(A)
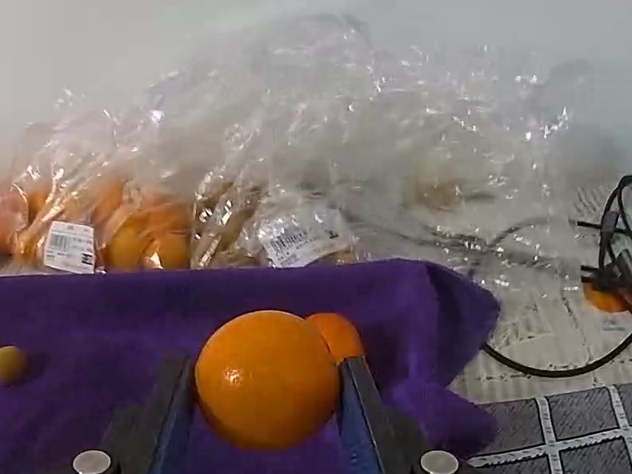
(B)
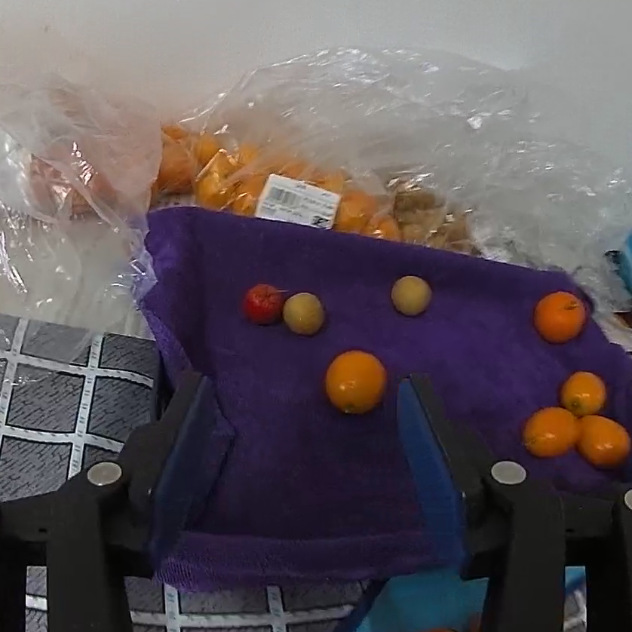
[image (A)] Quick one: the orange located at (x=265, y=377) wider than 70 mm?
Nope
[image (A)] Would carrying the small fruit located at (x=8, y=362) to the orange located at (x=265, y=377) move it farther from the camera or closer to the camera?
closer
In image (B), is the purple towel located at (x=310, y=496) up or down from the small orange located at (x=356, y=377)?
down
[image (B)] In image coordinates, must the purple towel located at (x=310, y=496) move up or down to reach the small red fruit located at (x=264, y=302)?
up
